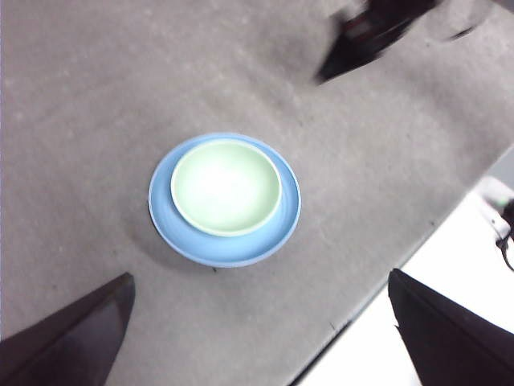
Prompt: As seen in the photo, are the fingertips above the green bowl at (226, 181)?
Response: No

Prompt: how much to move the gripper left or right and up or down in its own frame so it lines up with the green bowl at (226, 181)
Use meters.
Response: Left by 0.054 m, down by 0.094 m

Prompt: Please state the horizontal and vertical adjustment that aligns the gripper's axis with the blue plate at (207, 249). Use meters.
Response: Left by 0.071 m, down by 0.157 m

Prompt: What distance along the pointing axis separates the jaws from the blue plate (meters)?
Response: About 0.301 m

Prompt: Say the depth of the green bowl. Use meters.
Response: About 0.516 m

